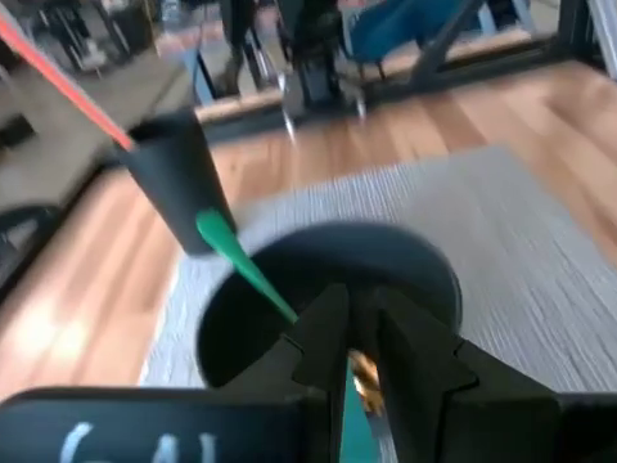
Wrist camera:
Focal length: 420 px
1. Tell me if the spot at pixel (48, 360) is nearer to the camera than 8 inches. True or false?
false
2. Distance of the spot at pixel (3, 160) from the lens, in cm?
Roughly 395.6 centimeters.
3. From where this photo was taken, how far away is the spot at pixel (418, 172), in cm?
About 45.7 centimeters.
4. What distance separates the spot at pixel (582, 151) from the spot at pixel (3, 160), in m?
Roughly 4.743 meters in a straight line.
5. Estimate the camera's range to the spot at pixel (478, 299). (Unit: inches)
That's 12.1 inches.
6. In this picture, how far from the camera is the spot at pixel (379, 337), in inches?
Estimated at 3.7 inches.
